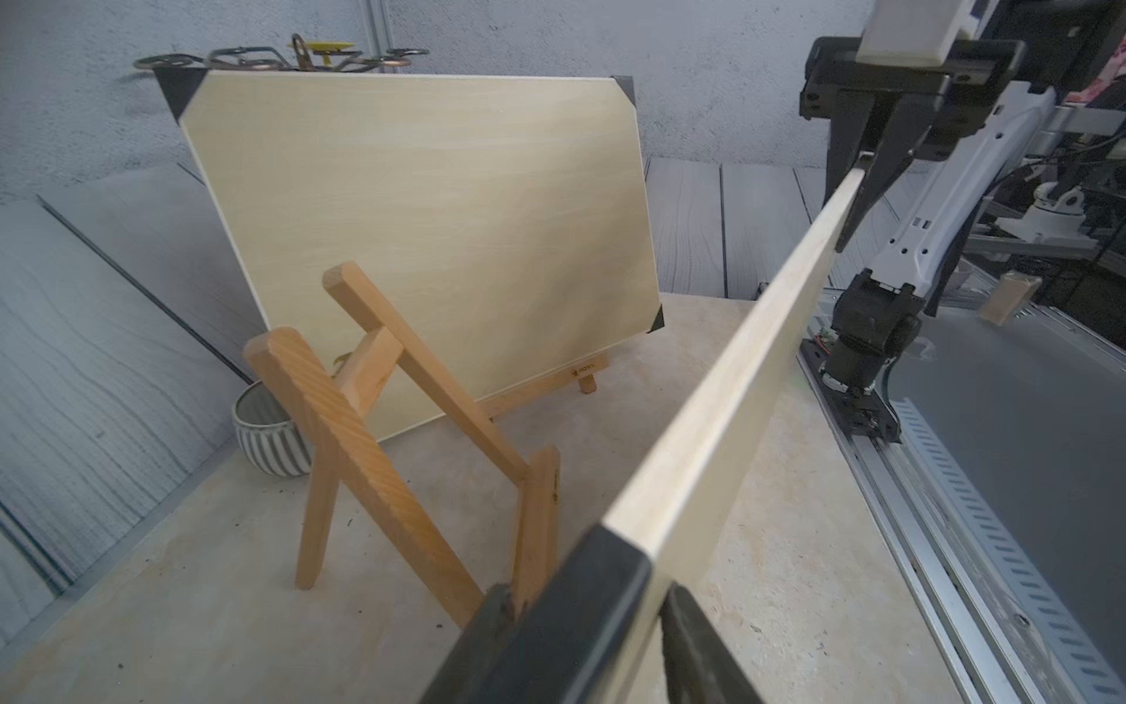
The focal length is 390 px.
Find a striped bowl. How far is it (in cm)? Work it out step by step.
Location: (267, 433)
Endpoints: (238, 397), (298, 475)
Apparent size = sqrt((298 - 238)^2 + (475 - 397)^2) = 98 px
True size: about 9.4 cm
Depth = focal length * true size / apparent size = 390 * 9.4 / 98 = 37.4 cm
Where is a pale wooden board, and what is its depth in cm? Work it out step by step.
Location: (471, 184)
Endpoints: (229, 233), (650, 239)
Apparent size = sqrt((650 - 229)^2 + (239 - 233)^2) = 421 px
True size: about 43.4 cm
Depth = focal length * true size / apparent size = 390 * 43.4 / 421 = 40.2 cm
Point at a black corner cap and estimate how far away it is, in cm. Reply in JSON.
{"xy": [177, 81], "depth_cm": 25.9}
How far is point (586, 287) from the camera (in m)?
0.489
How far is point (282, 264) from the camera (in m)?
0.304
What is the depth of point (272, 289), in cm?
30.3
